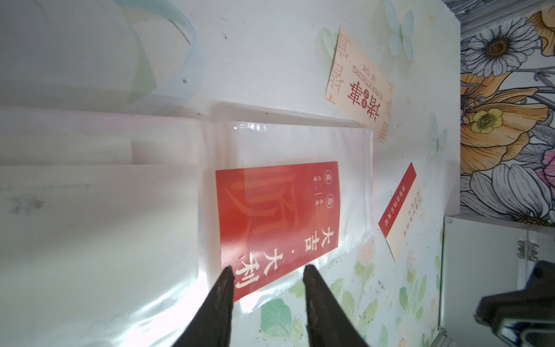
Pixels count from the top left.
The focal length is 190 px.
### Sliding the red-striped card at (399, 216) straight sideways in the image until it meets the red card at (278, 204), which direction would it travel: right or left?
[A] right
[B] left
[B]

### If the arm drove the camera straight at either of the red card at (278, 204) or the peach card at (359, 90) at the same speed, which would leave less time to stop before impact?
[A] the peach card
[B] the red card
[B]

### Which gripper side, left or right, should face away from the red-striped card at (399, 216) for a sideways push, as the camera sees it?
[A] right
[B] left
[B]

### In 'the red-striped card at (399, 216) is ___ the camera than the red card at (278, 204)', which phrase, farther from or closer to, would make the sentence right?
[A] farther from
[B] closer to
[A]

### Scanning the photo bottom row first and moving up, which gets encountered earlier, the red-striped card at (399, 216) or the peach card at (359, 90)?
[A] the peach card
[B] the red-striped card
[B]

